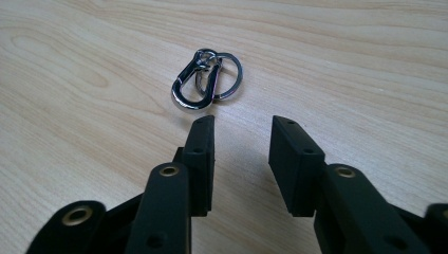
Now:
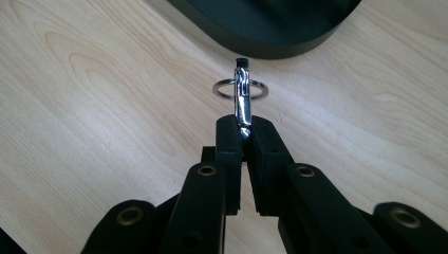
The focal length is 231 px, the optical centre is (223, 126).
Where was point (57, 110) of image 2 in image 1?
out of view
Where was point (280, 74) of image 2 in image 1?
out of view
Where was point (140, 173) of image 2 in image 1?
[65, 116]
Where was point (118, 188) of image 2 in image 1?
[36, 141]
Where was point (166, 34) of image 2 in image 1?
out of view
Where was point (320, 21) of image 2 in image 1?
out of view
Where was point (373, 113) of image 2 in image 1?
out of view
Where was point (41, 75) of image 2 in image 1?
out of view
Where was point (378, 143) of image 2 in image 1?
[349, 14]
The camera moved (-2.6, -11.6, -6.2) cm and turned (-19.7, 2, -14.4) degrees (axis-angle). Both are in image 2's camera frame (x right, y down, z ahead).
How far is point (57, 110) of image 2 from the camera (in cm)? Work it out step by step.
Match in image 1: out of view, so can't triangulate
Depth by eye ≈ 19.2 cm
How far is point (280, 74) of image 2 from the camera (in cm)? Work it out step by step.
Match in image 1: out of view, so can't triangulate
Depth by eye ≈ 19.6 cm
